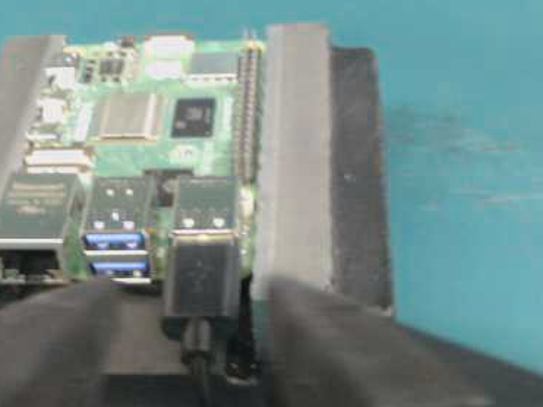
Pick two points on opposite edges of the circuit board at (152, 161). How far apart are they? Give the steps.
Actual span ~ 5.5 cm
Endpoints: (24, 156), (255, 165)
Apparent span = sqrt((255 - 24)**2 + (165 - 156)**2) = 231 px
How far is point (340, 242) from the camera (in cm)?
20.7
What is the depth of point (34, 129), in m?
0.23
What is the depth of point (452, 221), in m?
0.28
